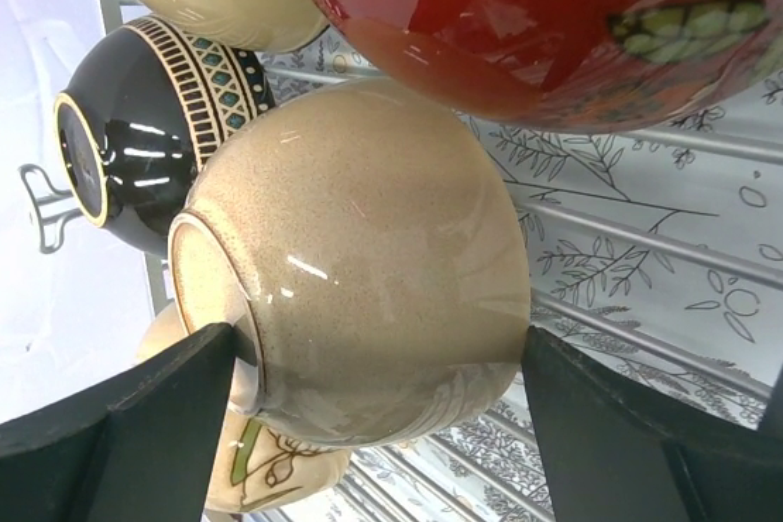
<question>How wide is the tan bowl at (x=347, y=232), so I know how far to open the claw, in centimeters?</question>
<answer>9.7 centimeters</answer>
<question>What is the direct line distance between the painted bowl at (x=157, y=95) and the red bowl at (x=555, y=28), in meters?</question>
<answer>0.164 meters</answer>
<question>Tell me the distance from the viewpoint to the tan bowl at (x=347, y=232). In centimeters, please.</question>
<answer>12.5 centimeters</answer>
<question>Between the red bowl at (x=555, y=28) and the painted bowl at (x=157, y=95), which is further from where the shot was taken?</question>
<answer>the painted bowl</answer>
